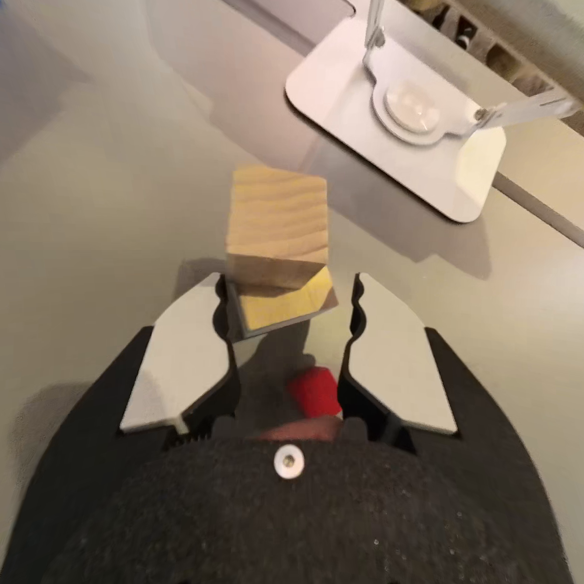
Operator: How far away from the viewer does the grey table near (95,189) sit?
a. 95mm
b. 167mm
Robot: b
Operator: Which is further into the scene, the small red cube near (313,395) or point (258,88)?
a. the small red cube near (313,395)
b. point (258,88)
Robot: b
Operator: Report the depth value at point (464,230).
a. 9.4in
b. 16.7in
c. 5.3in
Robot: a
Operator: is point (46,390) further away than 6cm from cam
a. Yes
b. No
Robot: a
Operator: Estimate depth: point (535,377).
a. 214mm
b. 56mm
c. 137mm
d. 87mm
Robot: a
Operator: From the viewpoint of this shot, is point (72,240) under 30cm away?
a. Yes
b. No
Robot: a
